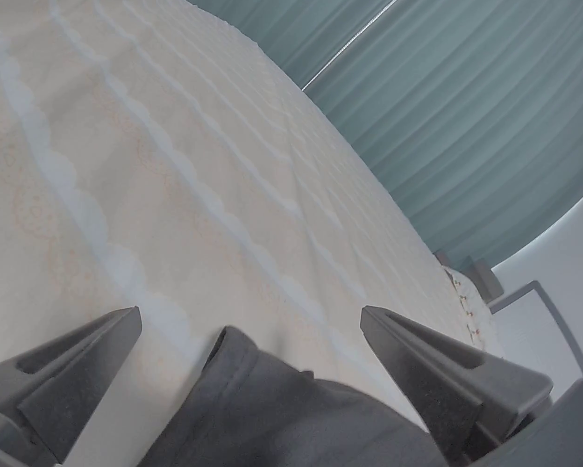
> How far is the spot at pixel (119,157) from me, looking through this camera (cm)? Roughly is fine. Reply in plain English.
11 cm, roughly.
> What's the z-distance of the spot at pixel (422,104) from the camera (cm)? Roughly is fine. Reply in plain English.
It's about 112 cm away.
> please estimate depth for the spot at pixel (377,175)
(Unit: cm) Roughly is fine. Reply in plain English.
Depth: 137 cm.
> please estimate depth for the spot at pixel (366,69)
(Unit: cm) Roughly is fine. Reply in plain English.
Approximately 109 cm.
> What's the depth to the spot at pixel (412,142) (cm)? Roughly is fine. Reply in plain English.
I'd say 124 cm.
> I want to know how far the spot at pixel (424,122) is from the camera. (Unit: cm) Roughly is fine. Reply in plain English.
About 117 cm.
